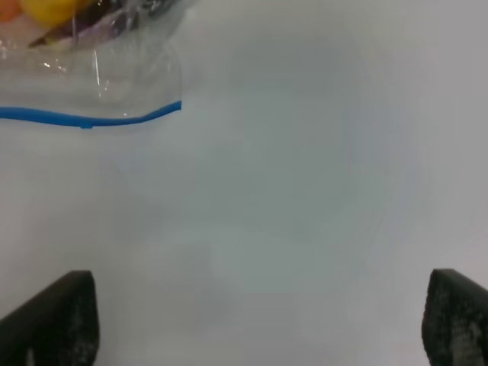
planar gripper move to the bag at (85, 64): left: 6 inches, up: 0 inches
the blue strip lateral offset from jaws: left: 8 inches
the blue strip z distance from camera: 17 inches
